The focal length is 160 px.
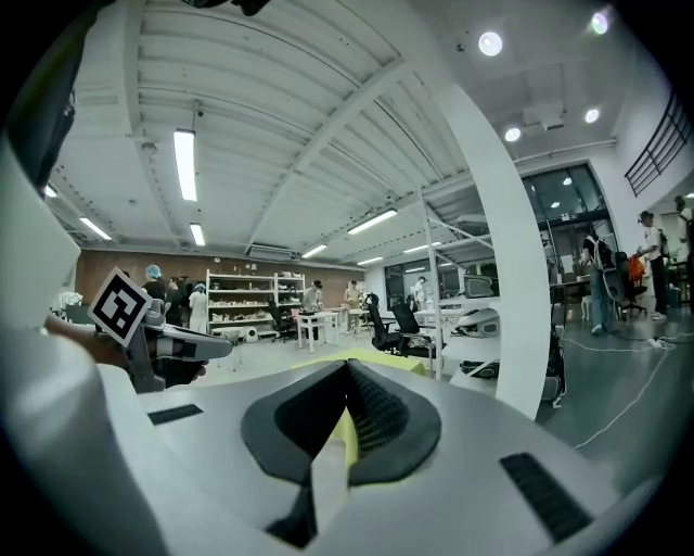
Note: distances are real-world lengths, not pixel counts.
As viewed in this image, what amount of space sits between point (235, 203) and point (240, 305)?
2838mm

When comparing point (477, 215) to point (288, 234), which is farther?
point (288, 234)

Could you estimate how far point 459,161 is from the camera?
1772mm

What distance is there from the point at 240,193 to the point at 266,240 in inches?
87.36

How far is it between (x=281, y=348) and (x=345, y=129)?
4.206 m

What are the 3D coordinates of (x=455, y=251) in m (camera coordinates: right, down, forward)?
(0.936, -0.257, 1.265)

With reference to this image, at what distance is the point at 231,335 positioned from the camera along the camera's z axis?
352.3 centimetres

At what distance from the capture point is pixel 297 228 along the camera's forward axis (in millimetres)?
3941

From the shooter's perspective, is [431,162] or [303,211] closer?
[431,162]

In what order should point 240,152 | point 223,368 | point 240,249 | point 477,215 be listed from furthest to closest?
point 240,249 > point 223,368 > point 240,152 > point 477,215

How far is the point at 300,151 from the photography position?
1678 mm

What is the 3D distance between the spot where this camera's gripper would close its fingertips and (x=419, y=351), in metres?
1.922

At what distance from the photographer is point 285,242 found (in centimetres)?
478.0

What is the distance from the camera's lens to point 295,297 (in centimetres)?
544.6

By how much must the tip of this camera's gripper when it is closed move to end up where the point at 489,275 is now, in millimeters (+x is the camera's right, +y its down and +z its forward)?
(1013, -94, 849)

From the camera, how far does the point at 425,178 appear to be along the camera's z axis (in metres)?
2.259

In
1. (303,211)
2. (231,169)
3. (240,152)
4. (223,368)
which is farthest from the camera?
(303,211)

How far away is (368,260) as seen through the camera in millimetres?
5570

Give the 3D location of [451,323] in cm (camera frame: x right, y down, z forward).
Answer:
(342.3, 138.6, 482.1)

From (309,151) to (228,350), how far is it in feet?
6.649

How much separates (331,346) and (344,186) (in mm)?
3309

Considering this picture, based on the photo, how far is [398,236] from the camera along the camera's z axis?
4.866m

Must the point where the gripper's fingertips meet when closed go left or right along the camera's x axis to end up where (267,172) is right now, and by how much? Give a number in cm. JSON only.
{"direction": "left", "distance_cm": 113.3}

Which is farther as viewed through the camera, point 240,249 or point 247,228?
point 240,249

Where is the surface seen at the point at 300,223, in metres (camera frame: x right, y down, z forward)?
(-1.098, -1.353, 3.650)

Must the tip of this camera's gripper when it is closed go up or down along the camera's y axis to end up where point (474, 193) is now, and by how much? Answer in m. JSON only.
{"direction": "up", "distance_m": 0.756}

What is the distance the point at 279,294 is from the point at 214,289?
1979 mm
